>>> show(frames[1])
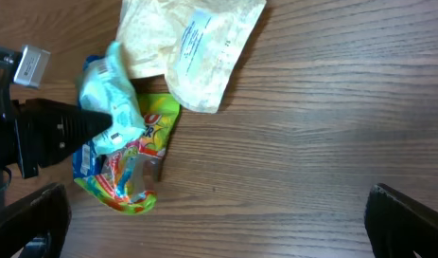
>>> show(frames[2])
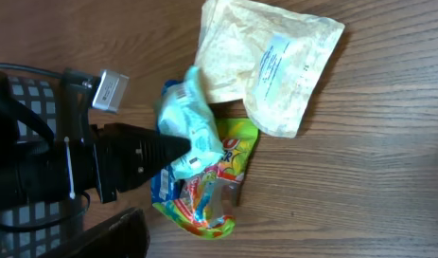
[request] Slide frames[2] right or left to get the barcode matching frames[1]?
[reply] left
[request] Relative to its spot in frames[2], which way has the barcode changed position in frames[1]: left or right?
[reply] left
